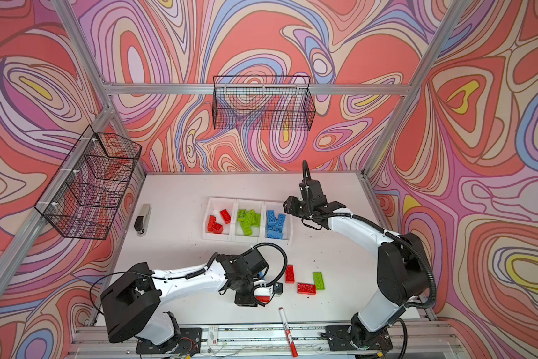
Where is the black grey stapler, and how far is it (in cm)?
(141, 224), 99.0 cm
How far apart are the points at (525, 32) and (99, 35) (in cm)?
120.7
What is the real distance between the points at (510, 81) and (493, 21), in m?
0.19
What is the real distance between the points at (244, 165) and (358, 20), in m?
0.75
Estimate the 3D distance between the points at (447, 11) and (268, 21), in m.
0.58
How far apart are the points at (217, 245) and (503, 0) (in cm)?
113.2
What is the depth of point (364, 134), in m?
1.12
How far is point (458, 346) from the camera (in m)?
0.75
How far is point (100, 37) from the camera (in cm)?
79.9
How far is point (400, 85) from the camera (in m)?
0.93
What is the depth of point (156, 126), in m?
1.07
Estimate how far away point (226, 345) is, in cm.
74.0
